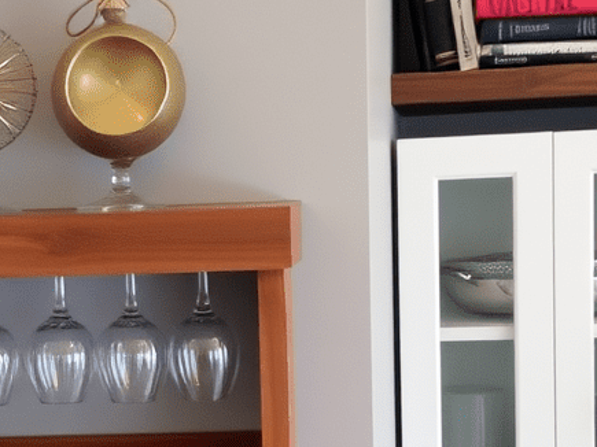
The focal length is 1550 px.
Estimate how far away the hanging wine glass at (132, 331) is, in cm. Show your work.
Edges: (131, 273), (130, 404)
True size ≈ 14.7 cm
Apparent size = √((131 - 130)² + (404 - 273)²) = 131 px
Depth = focal length × true size / apparent size = 1550 × 14.7 / 131 = 173.9 cm
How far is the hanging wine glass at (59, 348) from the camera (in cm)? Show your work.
Edges: (59, 277), (59, 405)
True size ≈ 14.3 cm
Apparent size = 405 - 277 = 128 px
Depth = focal length × true size / apparent size = 1550 × 14.3 / 128 = 173.2 cm
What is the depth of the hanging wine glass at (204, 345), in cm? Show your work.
Edges: (204, 271), (203, 403)
True size ≈ 14.8 cm
Apparent size = √((204 - 203)² + (403 - 271)²) = 132 px
Depth = focal length × true size / apparent size = 1550 × 14.8 / 132 = 173.8 cm
